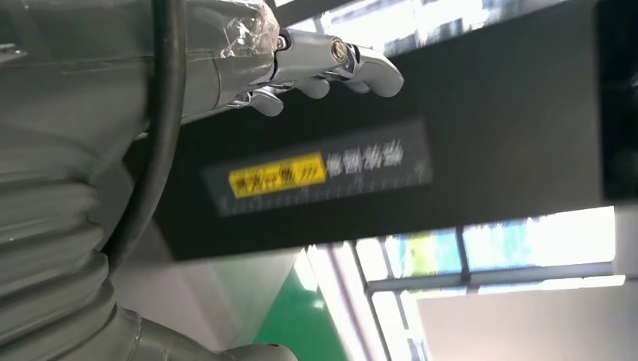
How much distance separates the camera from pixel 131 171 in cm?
30.6

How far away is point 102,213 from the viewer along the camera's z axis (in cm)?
27.7

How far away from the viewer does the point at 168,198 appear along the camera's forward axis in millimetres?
306
